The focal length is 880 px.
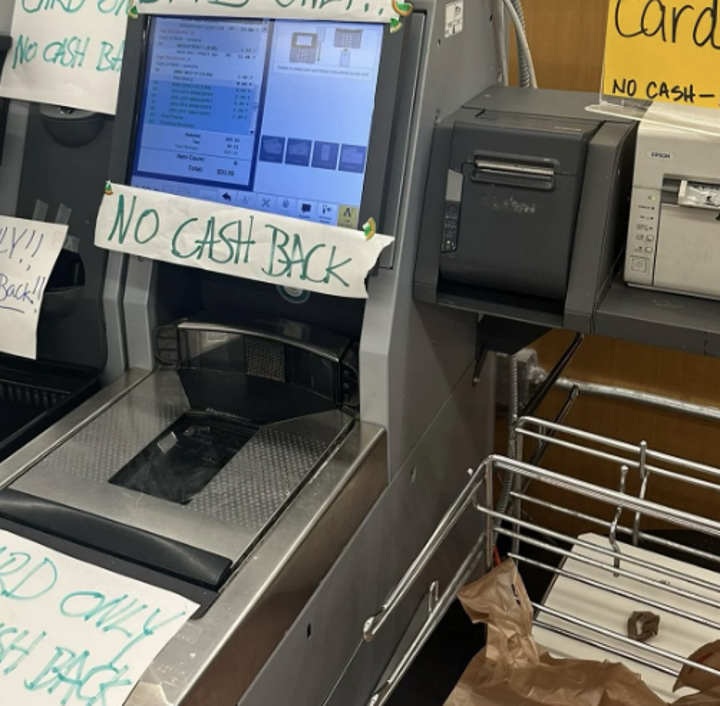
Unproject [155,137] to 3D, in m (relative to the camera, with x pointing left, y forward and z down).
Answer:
(0.26, 1.09, -0.27)

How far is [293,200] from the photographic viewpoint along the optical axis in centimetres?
101

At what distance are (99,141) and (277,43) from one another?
1.01 feet

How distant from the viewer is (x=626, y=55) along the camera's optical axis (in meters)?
0.92

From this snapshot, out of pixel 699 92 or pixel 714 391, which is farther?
pixel 714 391

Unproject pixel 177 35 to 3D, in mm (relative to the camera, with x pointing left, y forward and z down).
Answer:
(226, 1071, -393)

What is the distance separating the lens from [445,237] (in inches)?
39.3

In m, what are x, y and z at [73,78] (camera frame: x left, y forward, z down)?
(0.38, 1.15, -0.36)

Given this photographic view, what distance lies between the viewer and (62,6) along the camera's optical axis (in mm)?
1160

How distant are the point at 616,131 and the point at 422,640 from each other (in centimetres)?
59

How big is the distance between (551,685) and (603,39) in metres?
0.97

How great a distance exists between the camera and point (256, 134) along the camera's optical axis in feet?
3.38

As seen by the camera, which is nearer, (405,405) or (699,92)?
(699,92)

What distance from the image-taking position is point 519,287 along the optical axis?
0.98 metres

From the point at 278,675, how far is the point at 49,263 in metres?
0.60

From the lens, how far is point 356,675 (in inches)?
43.2

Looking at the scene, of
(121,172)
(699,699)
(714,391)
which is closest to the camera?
(699,699)

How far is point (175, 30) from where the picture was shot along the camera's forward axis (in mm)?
1073

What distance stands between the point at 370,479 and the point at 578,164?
42 cm

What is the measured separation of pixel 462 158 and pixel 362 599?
534mm

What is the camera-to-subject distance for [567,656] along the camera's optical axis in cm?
109

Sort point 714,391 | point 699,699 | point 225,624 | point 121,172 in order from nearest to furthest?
point 225,624
point 699,699
point 121,172
point 714,391

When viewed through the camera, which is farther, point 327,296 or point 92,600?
point 327,296
